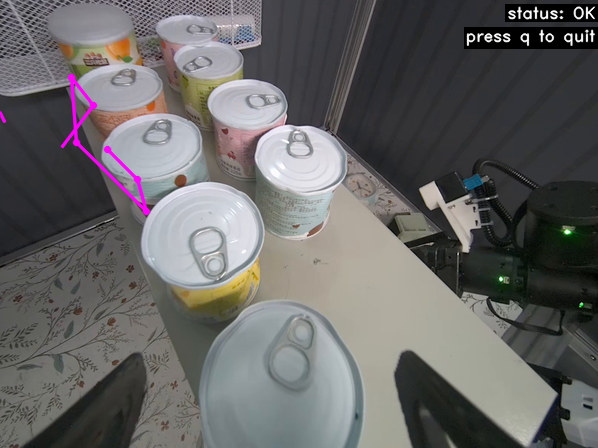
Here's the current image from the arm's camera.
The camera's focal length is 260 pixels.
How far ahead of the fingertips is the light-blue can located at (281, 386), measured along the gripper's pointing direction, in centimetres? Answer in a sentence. Along the tool axis, the light-blue can located at (281, 386) sits beyond the tool tip by 1.2 cm.
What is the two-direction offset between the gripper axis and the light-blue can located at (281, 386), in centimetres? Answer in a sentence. The end effector points straight at the light-blue can located at (281, 386) after shifting 0.6 cm right and 2.9 cm down.
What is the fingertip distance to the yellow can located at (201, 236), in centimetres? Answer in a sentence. The yellow can located at (201, 236) is located 8.9 cm from the end effector's fingertips.
